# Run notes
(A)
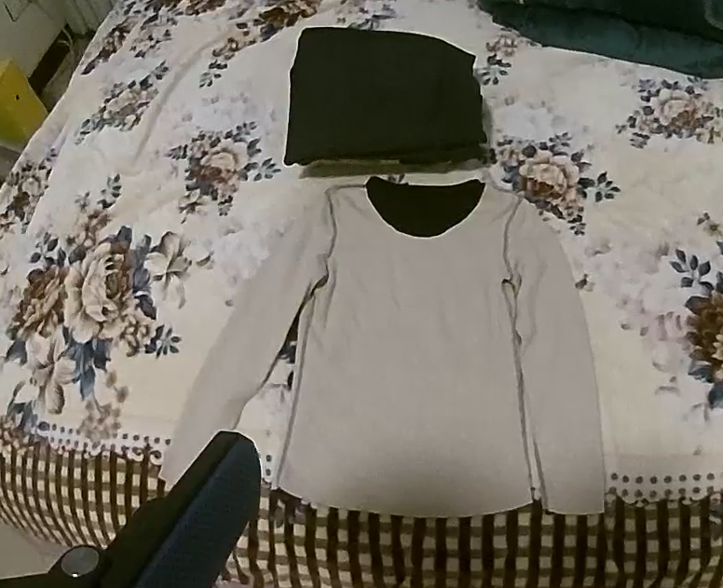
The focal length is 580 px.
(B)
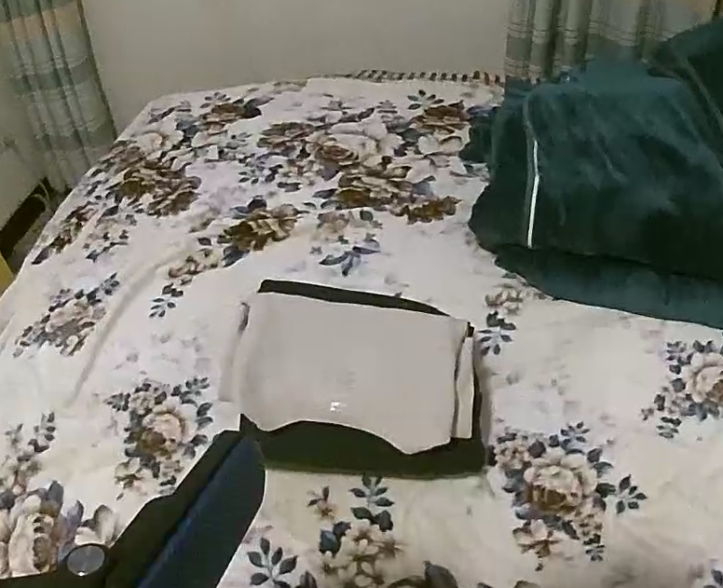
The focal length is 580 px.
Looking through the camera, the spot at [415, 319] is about 67.7 cm away.
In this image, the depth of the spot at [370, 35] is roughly 149.3 cm.
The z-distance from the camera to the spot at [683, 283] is 74.8 cm.
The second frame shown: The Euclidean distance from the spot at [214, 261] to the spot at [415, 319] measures 44.3 cm.
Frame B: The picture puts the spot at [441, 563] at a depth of 59.3 cm.
